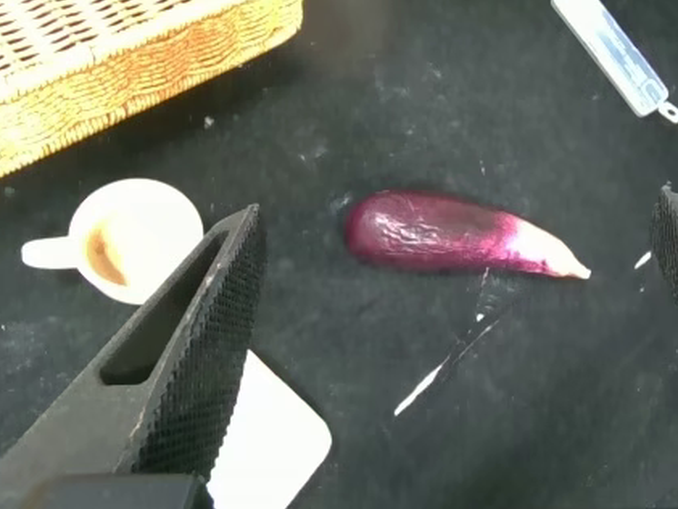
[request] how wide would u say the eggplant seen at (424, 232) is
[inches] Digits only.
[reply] 1.6
